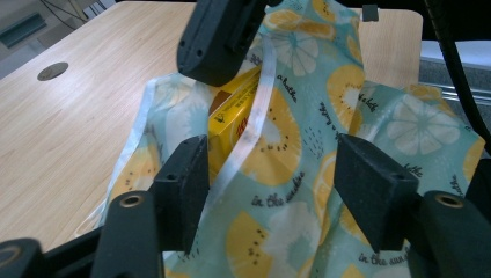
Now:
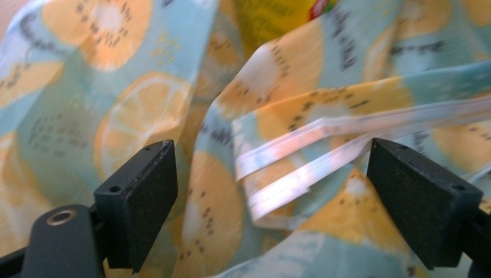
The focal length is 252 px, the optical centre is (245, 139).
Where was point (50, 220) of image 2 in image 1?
on the gripper
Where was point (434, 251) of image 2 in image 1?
on the gripper
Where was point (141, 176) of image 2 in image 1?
on the gripper
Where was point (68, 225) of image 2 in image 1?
on the gripper
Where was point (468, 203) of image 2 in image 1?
on the gripper
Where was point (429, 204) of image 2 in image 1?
on the gripper
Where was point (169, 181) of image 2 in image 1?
on the gripper
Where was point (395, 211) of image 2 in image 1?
on the gripper
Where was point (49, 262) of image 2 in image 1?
on the gripper
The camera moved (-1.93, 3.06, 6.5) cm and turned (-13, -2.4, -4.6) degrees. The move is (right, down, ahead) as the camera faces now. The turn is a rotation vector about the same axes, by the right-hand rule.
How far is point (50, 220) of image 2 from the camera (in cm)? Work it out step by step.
Same point in image 1: it moves with the camera, so can't triangulate
Depth: about 6.0 cm
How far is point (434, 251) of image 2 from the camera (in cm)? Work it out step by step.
Same point in image 1: it moves with the camera, so can't triangulate
Depth: about 6.9 cm
